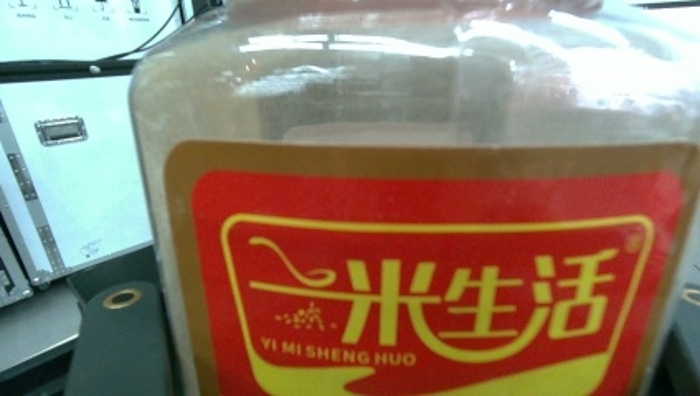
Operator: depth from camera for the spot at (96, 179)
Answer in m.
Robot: 1.592
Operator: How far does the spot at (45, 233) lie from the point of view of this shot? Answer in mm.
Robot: 1498
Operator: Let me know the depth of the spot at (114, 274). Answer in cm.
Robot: 32.4
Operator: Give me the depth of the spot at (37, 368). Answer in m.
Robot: 1.257
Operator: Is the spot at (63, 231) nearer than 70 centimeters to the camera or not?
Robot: no
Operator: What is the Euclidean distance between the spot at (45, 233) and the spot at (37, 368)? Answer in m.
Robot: 0.544
